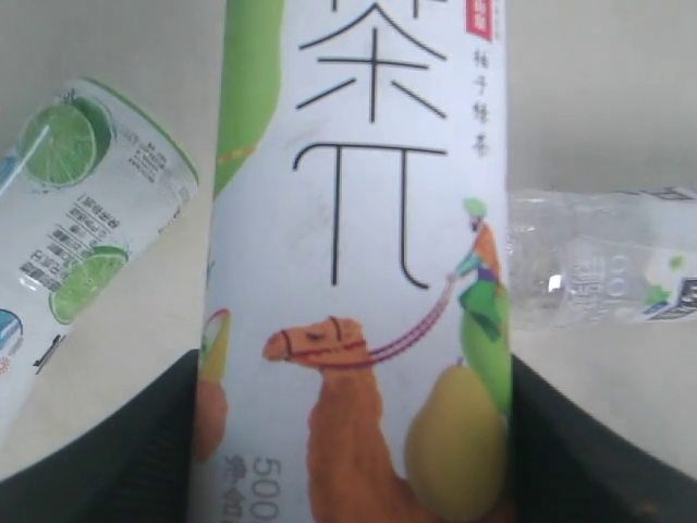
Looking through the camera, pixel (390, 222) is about 8.9 centimeters away.
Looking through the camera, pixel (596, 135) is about 32.4 centimeters away.
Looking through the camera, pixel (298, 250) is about 8.8 centimeters away.
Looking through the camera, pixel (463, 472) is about 8.4 centimeters away.
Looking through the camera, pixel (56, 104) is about 21.6 centimeters away.
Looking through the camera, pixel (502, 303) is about 9.5 centimeters away.
